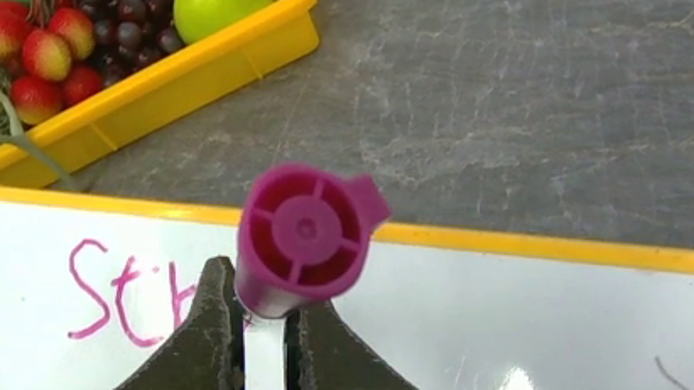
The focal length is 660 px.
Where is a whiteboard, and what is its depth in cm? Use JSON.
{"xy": [68, 286], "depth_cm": 25.1}
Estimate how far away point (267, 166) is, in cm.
45.6
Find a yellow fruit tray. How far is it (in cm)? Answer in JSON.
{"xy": [215, 66], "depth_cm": 46.5}
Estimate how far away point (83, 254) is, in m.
0.246
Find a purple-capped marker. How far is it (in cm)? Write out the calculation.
Pixel: (308, 223)
Edge pixels: (239, 233), (365, 256)
Span in pixels = √((365 - 239)² + (256 - 233)²) = 128 px
Real span ≈ 1.5 cm
Distance from the camera = focal length · real span / span in pixels = 660 · 1.5 / 128 = 7.7 cm
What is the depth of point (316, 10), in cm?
51.1
